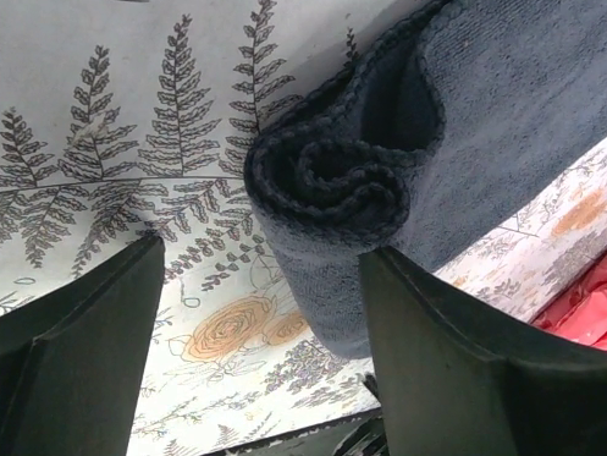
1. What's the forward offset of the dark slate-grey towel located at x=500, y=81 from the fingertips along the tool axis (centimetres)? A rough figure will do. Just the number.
5
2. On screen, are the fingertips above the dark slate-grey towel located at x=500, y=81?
no
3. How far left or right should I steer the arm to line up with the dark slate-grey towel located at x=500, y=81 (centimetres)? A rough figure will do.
8 right
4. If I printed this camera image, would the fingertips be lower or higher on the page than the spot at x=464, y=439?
higher
